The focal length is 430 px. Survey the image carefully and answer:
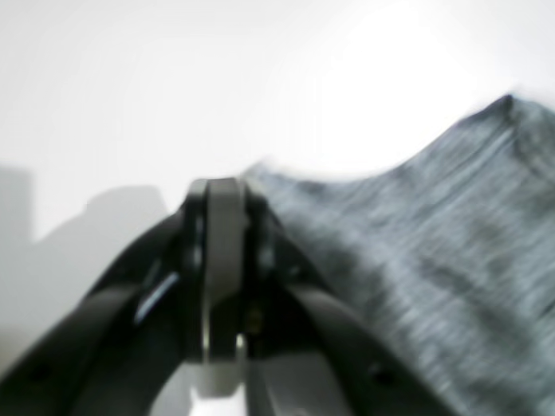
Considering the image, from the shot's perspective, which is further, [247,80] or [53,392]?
[247,80]

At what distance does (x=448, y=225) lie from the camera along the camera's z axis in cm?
21.6

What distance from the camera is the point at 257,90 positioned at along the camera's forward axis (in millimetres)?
202

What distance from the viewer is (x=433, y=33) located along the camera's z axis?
253 millimetres

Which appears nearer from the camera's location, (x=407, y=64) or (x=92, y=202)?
(x=92, y=202)

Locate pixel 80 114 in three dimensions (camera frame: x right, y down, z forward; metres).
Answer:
(-0.079, -0.038, 0.168)

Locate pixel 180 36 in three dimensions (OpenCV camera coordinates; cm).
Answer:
(-4.4, -7.7, 19.6)

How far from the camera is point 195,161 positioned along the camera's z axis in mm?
179

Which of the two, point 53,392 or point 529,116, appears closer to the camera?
point 53,392

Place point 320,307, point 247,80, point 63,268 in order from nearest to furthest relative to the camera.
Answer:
1. point 320,307
2. point 63,268
3. point 247,80

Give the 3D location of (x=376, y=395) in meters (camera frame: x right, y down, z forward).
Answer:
(0.014, 0.026, 0.061)

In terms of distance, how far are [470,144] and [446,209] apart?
0.127 feet

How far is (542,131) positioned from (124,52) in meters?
0.215

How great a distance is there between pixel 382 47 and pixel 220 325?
0.189 m

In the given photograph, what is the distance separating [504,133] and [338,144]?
95 millimetres

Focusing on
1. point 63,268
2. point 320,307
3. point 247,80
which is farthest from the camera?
point 247,80

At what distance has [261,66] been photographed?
0.207 m

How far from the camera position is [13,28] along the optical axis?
0.169 meters

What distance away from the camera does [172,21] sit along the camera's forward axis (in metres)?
0.198

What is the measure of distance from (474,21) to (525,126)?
68 mm

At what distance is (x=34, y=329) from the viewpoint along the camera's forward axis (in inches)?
5.42

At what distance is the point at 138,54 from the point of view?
18.6 centimetres

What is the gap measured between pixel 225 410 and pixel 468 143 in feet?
0.574
